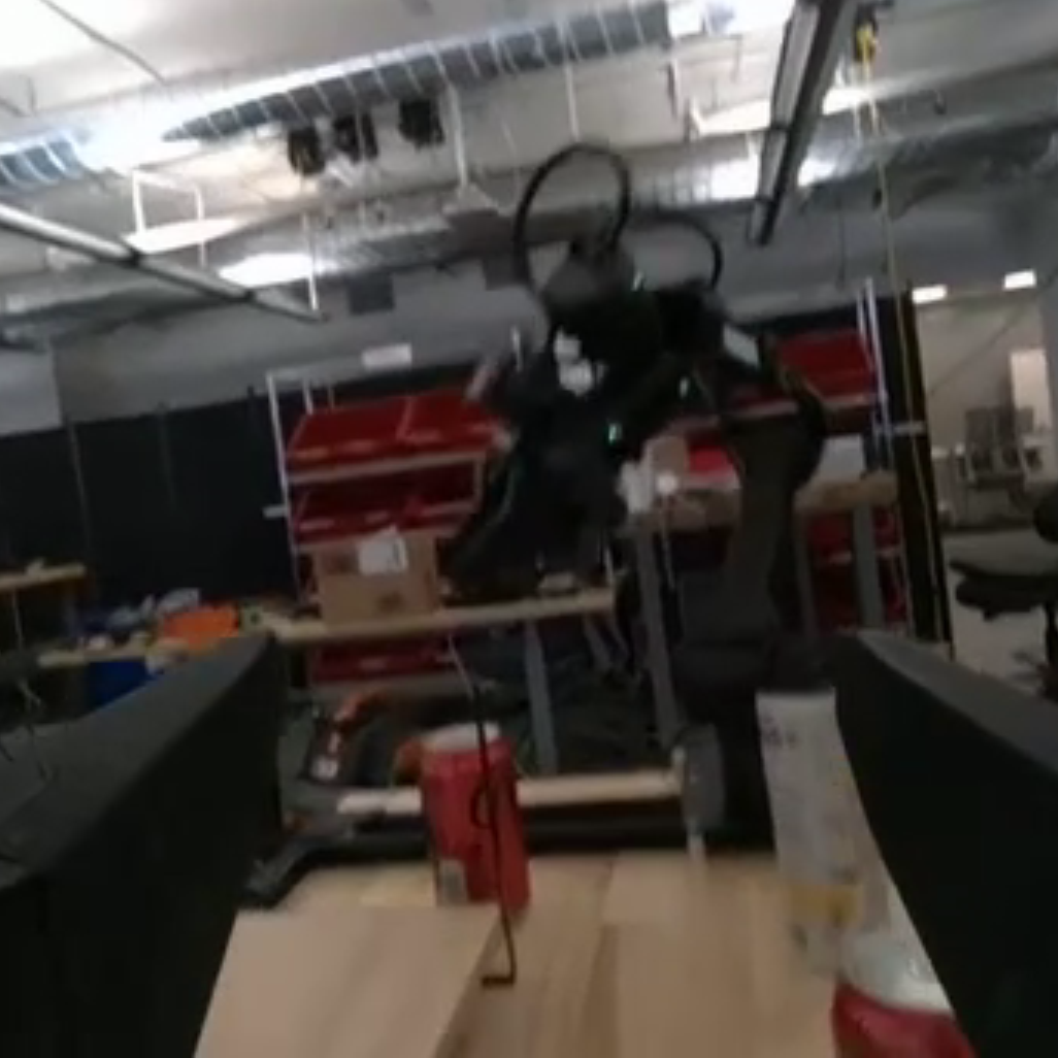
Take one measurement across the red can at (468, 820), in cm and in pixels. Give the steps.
True size ≈ 5.8 cm
Edge pixels: (428, 826), (517, 814)
Size in pixels = √((517 - 428)² + (826 - 814)²) = 90 px
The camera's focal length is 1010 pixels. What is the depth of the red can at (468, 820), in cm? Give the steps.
Distance = focal length × true size / size in pixels = 1010 × 5.8 / 90 = 65.1 cm
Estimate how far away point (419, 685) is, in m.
3.409
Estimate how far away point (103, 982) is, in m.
0.065
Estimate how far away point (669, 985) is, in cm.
55.4
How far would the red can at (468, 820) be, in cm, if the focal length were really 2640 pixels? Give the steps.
Distance = focal length × true size / size in pixels = 2640 × 5.8 / 90 = 170.1 cm
